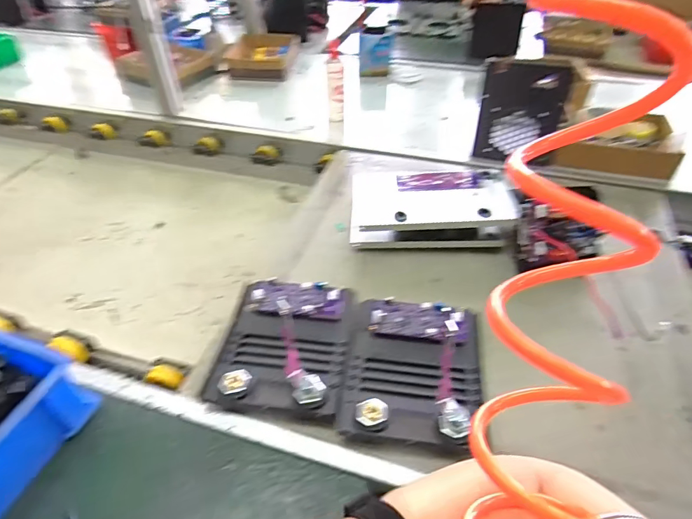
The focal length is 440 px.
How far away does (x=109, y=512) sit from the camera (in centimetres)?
40.9

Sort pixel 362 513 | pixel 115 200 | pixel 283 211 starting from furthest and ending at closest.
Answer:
1. pixel 115 200
2. pixel 283 211
3. pixel 362 513

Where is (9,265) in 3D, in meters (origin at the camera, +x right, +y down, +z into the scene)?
(-0.617, 0.011, 0.811)

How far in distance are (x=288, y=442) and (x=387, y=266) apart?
312 millimetres

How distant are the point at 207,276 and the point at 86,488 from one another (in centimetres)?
38.8

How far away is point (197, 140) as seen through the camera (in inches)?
40.89

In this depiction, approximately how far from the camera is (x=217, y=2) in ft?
6.01

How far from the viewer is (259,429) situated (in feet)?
1.53

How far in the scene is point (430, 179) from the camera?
727 mm

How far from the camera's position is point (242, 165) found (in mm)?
1014

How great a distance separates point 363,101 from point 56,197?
2.844 ft

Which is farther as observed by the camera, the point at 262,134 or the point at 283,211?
the point at 262,134

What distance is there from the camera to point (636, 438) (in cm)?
46.5

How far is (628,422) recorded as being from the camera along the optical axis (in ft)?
1.55

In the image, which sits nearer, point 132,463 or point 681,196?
point 132,463

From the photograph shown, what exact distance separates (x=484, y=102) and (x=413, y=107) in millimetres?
467

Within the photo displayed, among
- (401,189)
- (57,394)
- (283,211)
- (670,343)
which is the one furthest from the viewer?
(283,211)

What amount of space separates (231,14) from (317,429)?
5.958 ft

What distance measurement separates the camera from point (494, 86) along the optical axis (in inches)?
32.70

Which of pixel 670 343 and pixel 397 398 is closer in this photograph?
pixel 397 398

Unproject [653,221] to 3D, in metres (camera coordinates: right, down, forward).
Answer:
(0.547, -0.069, 0.787)

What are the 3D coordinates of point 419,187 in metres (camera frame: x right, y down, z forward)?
(0.119, -0.117, 0.717)

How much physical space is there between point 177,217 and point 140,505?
601 mm
